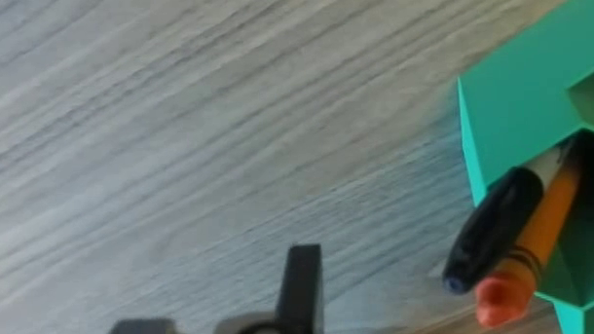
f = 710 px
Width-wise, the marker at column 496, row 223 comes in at 0.012 m.
